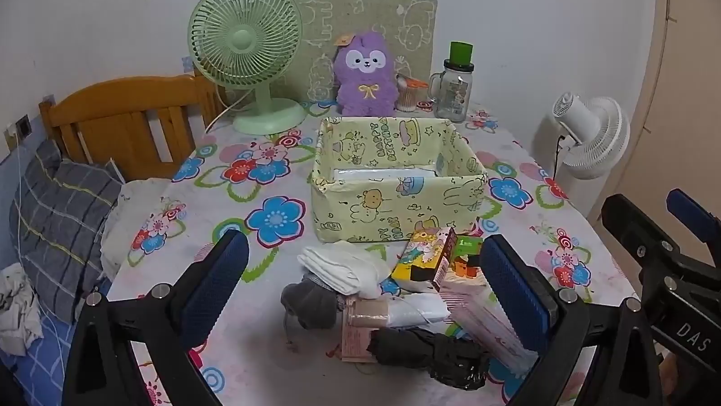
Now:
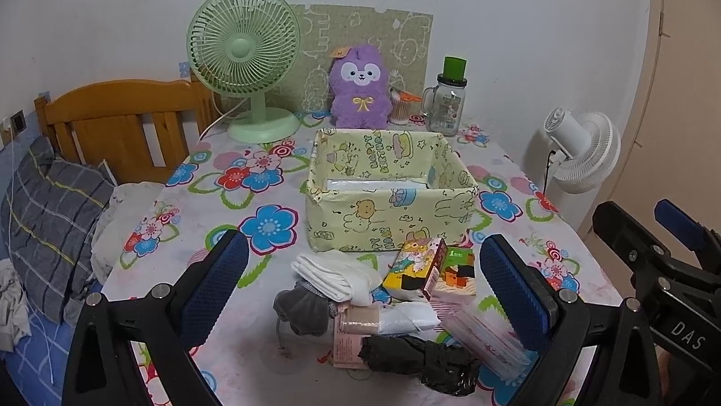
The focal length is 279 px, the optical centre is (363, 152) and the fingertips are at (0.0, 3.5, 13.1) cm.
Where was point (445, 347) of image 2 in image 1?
[454, 340]
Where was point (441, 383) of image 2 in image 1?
[450, 377]
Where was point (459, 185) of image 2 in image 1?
[467, 172]
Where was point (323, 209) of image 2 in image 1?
[329, 200]
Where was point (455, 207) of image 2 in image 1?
[464, 195]
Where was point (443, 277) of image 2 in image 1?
[452, 267]
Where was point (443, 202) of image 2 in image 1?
[452, 190]
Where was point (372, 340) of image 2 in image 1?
[380, 334]
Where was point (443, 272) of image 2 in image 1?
[453, 262]
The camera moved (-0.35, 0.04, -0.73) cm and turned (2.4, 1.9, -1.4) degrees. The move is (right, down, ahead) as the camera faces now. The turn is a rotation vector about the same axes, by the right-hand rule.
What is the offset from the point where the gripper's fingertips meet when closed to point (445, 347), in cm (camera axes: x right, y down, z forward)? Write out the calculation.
Same point in image 1: (454, 340)
Lens distortion: too large to triangulate
Depth: about 20.1 cm
Right of the camera: about 7.5 cm
Down from the camera: about 17.8 cm
From the fingertips = (right, down, depth) - fingertips = (7.5, 17.8, 20.1) - (0.0, 3.5, 13.1) = (7.5, 14.3, 7.0) cm
Between the fingers? no
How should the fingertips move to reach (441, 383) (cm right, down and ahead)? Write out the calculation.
Same point in image 1: (450, 377)
Lens distortion: too large to triangulate
Depth: about 16.6 cm
Right of the camera: about 6.5 cm
Down from the camera: about 19.3 cm
From the fingertips = (right, down, depth) - fingertips = (6.5, 19.3, 16.6) - (0.0, 3.5, 13.1) = (6.5, 15.8, 3.5) cm
Between the fingers? no
